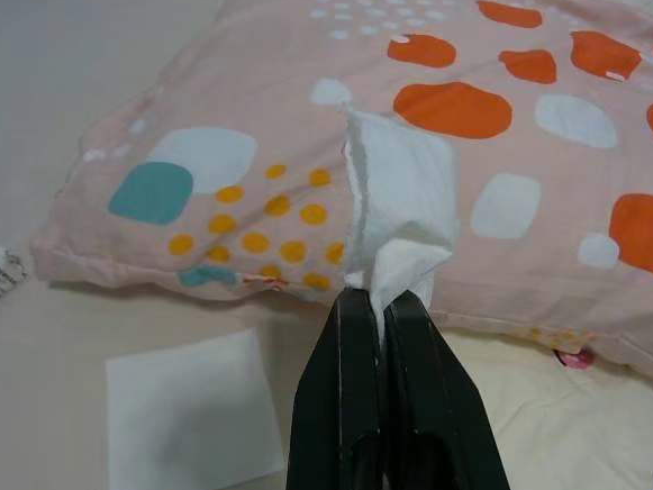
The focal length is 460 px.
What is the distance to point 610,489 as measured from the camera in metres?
0.293

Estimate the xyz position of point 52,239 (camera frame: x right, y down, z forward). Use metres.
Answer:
(-0.186, -0.004, 0.311)

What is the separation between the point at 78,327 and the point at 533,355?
1.088 ft

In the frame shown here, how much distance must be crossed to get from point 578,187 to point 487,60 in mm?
119

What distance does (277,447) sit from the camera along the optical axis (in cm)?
31.2

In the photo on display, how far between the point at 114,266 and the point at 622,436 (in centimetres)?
36.0

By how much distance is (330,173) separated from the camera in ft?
0.898

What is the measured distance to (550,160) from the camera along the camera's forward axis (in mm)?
274

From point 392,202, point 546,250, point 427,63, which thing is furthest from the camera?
point 427,63

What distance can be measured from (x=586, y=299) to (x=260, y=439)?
227 mm

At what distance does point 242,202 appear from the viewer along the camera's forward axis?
27.5cm

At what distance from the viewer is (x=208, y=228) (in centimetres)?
27.7

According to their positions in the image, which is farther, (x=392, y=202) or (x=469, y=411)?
(x=392, y=202)

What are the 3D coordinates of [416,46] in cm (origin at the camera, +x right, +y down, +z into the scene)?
(6.6, -14.6, 32.9)

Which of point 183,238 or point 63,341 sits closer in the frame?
point 183,238

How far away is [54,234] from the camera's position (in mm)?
310

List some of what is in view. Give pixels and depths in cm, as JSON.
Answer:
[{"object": "white tissue", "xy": [399, 198], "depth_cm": 9.8}]

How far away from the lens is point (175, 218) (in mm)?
283
